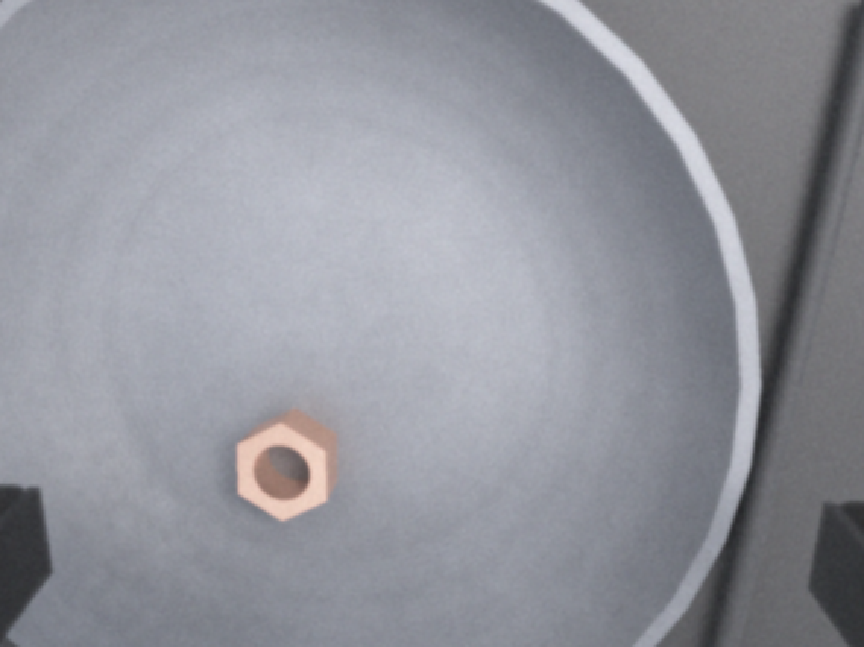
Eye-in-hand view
Is the surface at <348, 123> leftwards compared to the claw? yes
Is the nut located at <271, 480> leftwards compared to the claw? yes
Is the bowl located at <353, 277> leftwards compared to the claw? yes
Is the surface at <480, 313> leftwards compared to the claw? no
Is the surface at <524, 47> leftwards compared to the claw? no
Is the bowl located at <353, 277> beyond where the jaws end up after a 9.2 cm advance along their pointing direction? no
How far is it, along the gripper's heading, from the fingertips to the nut located at <271, 480>? Roughly is fine. Reply in plain English. Depth-wise, along the approach, the nut located at <271, 480> lies in front of the fingers by 6 cm.
Does the robot need to move its hand up or down, as its camera sees things, to point at the bowl located at <353, 277>? Reply in plain English. To point right at the bowl located at <353, 277>, the image-frame shift for the gripper is up.
